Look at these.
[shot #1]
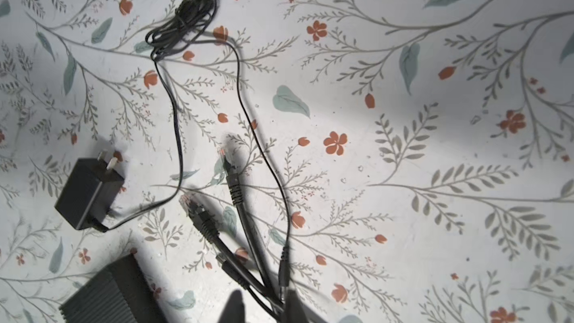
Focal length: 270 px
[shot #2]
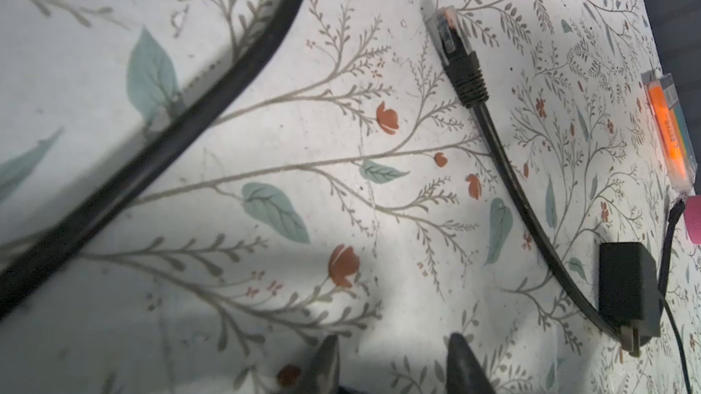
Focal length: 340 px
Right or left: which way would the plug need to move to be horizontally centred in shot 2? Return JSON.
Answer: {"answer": "left"}
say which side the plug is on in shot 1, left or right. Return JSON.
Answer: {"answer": "left"}
